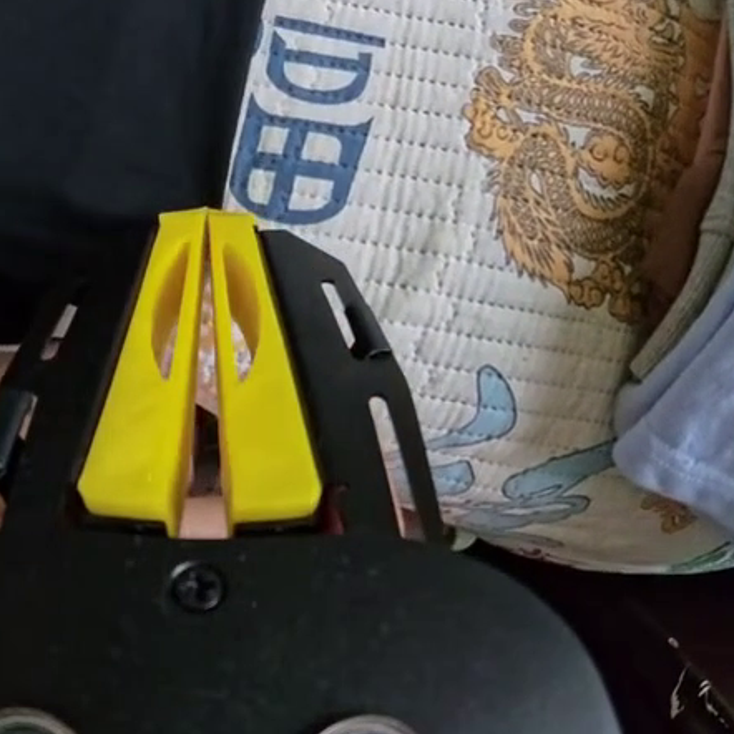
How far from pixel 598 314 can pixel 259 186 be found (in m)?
0.298

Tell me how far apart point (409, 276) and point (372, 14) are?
208 mm

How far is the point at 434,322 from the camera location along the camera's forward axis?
36.3cm

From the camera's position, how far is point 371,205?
33.8 centimetres

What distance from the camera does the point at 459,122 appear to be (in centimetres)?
33.5

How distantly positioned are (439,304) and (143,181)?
9.33 inches

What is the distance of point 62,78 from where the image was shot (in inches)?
9.39

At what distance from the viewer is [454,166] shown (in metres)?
0.341

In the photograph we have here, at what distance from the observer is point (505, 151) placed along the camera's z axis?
0.344 m

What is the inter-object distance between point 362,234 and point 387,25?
17.0cm

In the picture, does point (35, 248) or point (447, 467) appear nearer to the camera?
point (35, 248)

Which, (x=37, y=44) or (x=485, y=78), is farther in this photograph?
(x=485, y=78)

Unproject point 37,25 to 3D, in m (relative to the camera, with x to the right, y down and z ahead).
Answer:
(-0.232, -0.249, 0.219)

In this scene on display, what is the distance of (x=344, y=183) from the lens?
331 mm

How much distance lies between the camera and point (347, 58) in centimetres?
31.0

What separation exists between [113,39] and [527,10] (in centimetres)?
34.3

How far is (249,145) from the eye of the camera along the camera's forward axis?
0.311 m

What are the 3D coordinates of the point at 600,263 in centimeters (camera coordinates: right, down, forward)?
(19.9, -7.2, 37.9)

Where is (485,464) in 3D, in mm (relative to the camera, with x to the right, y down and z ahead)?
(105, 85, 421)

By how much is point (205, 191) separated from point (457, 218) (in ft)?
0.624
